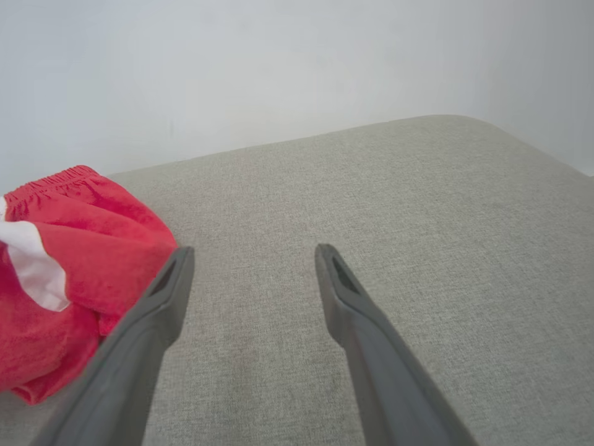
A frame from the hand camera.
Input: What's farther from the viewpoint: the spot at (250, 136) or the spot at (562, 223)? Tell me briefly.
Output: Looks like the spot at (250, 136).
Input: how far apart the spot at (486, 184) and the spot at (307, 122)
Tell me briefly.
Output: Looks like 367 millimetres.
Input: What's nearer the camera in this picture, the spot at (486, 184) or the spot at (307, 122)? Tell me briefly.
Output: The spot at (486, 184), it seems.
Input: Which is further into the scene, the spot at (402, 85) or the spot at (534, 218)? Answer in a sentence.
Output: The spot at (402, 85) lies farther out.
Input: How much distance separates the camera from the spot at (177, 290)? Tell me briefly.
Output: Estimated at 88 millimetres.
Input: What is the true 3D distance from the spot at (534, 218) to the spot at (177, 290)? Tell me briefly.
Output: Around 281 millimetres.
